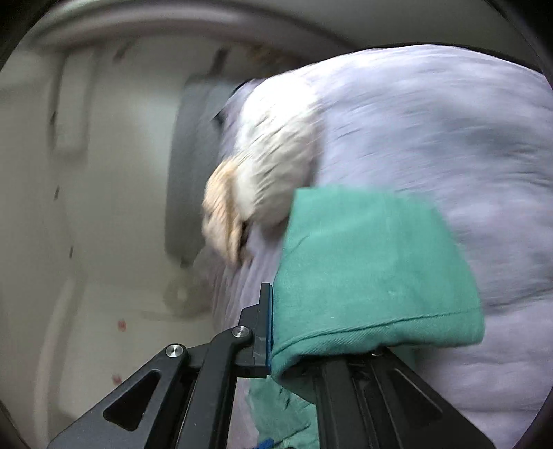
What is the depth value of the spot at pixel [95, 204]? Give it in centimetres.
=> Somewhere near 153.8 centimetres.
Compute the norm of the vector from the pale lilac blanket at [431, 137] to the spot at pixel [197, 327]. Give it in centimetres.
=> Roughly 271.8 centimetres.
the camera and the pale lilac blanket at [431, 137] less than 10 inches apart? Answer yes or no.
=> yes
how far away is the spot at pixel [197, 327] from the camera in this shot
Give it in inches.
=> The depth is 91.3 inches.
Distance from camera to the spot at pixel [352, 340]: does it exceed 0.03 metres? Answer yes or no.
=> yes
